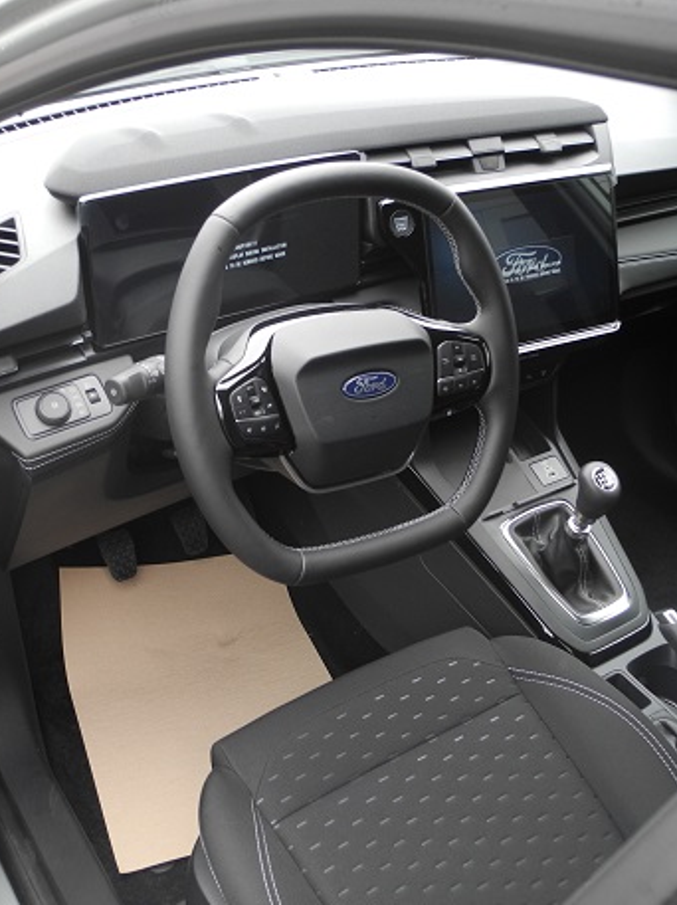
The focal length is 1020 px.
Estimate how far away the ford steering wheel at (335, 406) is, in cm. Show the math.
Edge pixels: (340, 161), (340, 576)
Physical size ≈ 37.7 cm
Apparent size = 576 - 161 = 415 px
Distance = focal length · physical size / apparent size = 1020 · 37.7 / 415 = 92.7 cm
